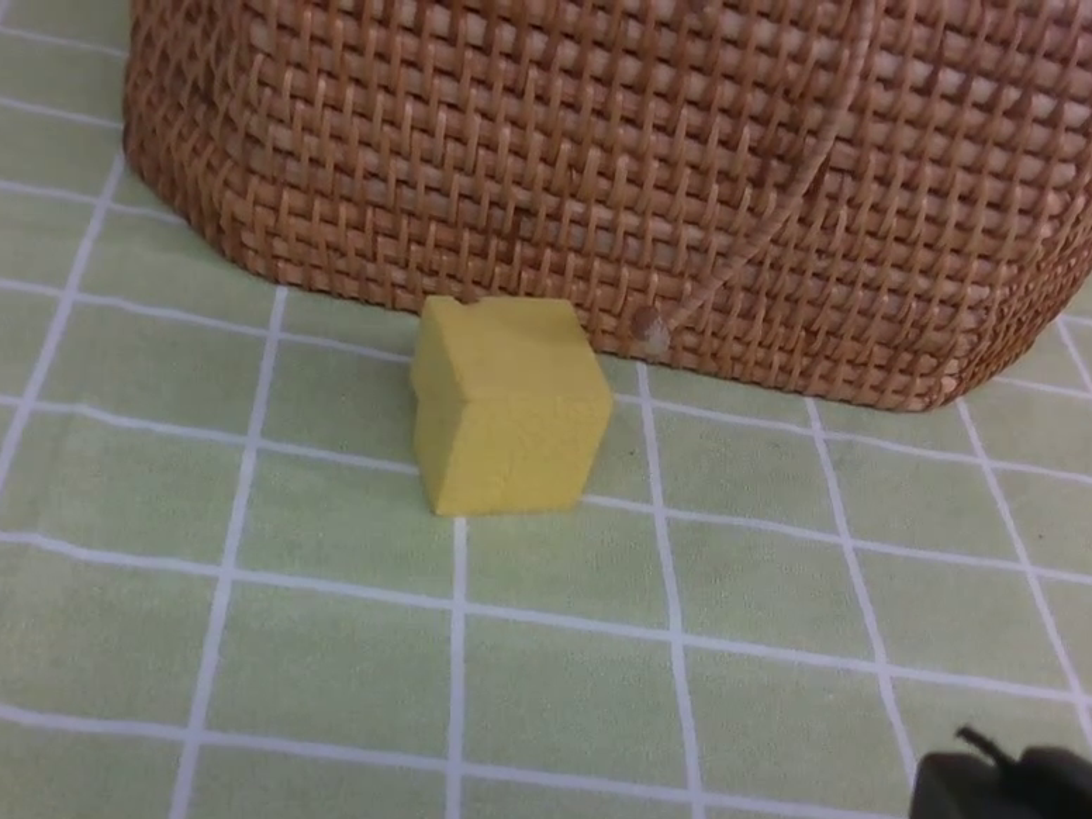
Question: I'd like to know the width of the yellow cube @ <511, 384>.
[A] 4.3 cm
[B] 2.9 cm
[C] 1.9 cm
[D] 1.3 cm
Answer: [A]

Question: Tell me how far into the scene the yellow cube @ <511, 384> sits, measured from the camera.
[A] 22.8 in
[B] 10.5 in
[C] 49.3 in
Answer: [B]

